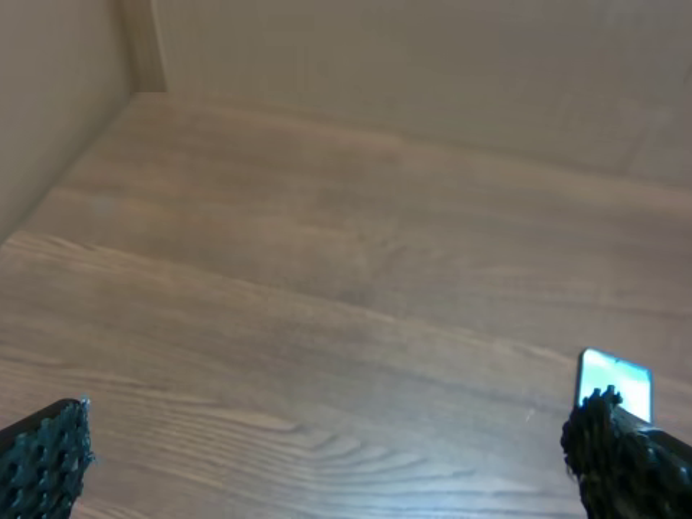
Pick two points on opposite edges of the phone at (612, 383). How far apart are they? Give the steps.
True size ≈ 8.3 cm
Opposite edges: (578, 375), (652, 393)
Size in pixels = √((652 − 578)² + (393 − 375)²) = 76 px
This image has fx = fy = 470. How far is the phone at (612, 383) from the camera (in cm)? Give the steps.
Depth = focal length × true size ÷ size in pixels = 470 × 8.3 ÷ 76 = 51.3 cm
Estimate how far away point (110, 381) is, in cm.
52.1
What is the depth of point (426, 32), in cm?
69.2
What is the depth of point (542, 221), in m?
0.70
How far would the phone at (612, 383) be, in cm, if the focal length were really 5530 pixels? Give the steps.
Depth = focal length × true size ÷ size in pixels = 5530 × 8.3 ÷ 76 = 603.9 cm
